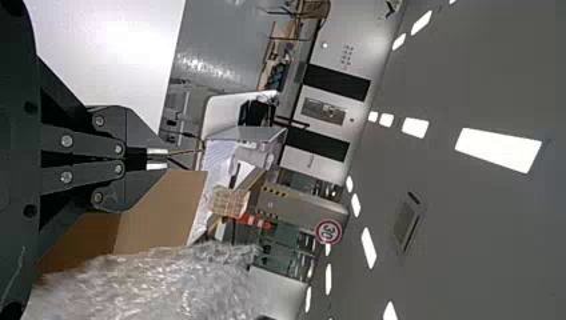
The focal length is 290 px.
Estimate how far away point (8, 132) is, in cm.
11.1
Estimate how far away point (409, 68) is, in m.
6.916
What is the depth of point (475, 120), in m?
3.237
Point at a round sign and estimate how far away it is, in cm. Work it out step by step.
Position in the image: (329, 228)
Opposite edges: (315, 232), (342, 232)
Size in the image = 342 - 315 = 27 px
Actual size ≈ 46.0 cm
Depth = focal length * actual size / size in the image = 290 * 46.0 / 27 = 494.1 cm
